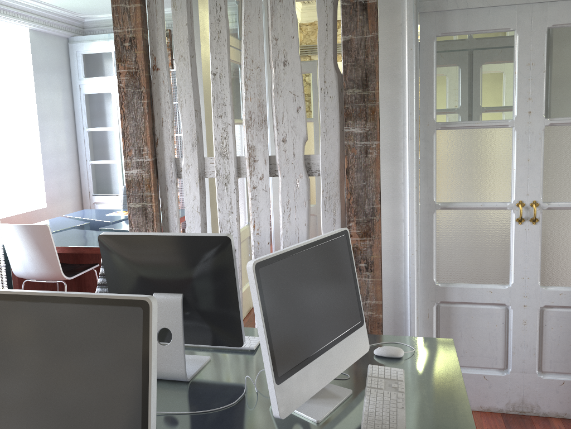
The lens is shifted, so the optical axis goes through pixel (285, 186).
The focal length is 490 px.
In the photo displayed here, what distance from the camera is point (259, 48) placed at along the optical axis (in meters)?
2.65

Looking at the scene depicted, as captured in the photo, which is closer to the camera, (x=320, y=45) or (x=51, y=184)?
(x=320, y=45)

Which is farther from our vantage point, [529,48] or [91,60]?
[91,60]

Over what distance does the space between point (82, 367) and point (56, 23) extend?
6.03 metres

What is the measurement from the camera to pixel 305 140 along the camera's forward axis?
2658mm

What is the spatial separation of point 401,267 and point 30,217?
15.6 ft

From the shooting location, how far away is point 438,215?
8.44 feet

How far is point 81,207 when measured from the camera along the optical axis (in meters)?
6.64

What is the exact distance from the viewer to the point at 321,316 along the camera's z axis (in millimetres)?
1460

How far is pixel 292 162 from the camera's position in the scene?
269 centimetres

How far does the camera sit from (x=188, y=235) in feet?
5.31

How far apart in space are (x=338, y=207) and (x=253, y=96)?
758 mm

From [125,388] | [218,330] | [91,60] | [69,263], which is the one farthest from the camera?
[91,60]

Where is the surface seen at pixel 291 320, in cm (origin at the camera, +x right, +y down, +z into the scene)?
(2, 36, 135)

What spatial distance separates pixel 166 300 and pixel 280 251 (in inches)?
20.9

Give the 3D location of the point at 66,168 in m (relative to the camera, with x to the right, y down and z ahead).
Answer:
(-2.82, -0.23, 6.35)

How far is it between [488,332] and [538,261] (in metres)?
0.45

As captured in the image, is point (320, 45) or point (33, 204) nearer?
point (320, 45)

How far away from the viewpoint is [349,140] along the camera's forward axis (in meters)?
2.56

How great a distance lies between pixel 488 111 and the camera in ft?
8.06

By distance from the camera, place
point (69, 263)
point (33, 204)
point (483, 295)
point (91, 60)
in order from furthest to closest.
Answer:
point (91, 60) > point (33, 204) > point (69, 263) > point (483, 295)

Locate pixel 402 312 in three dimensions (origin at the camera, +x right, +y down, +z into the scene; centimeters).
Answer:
(62, 67, 262)

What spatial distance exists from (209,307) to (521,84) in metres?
1.82
